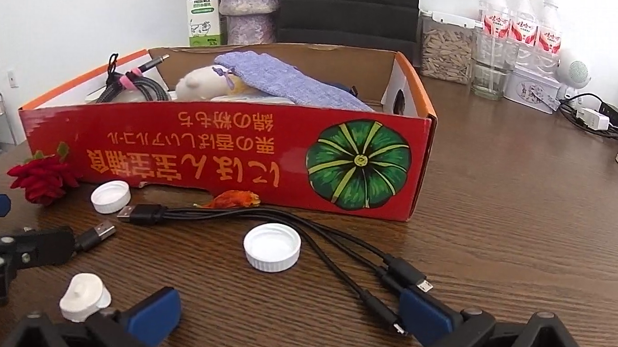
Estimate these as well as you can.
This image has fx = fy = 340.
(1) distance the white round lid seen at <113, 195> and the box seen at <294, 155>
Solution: Approximately 13.3 centimetres.
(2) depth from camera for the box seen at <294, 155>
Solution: Approximately 19.2 centimetres.
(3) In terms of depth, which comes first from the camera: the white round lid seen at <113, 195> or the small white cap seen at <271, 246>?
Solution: The small white cap.
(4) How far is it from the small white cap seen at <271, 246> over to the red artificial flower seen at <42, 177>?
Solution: Approximately 18.3 centimetres.
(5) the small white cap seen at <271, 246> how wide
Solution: Approximately 2.9 centimetres.
